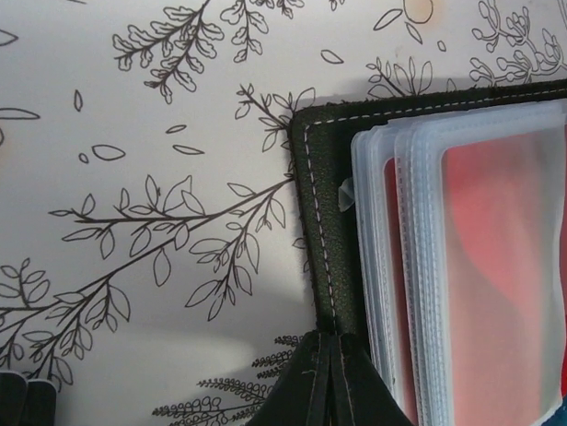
How far is the surface at (x=445, y=149) from where the picture was taken? I need it in centimeters.
=> 8 cm.
Distance of the surface at (x=562, y=360) from the lens? I need it in centimeters.
=> 11 cm.
I want to know how far the surface at (x=349, y=43) is from the camera. I need it in centimeters.
=> 9 cm.
How far away from the viewer does the surface at (x=261, y=65) sit? I need it in centimeters.
=> 8 cm.
camera to the surface at (x=274, y=235) distance pls
I need it in centimeters.
=> 9 cm.
How far does the camera sit from the surface at (x=341, y=291)? I need it in centimeters.
=> 9 cm.
Distance of the surface at (x=442, y=343) from the lens? I need it in centimeters.
=> 9 cm.
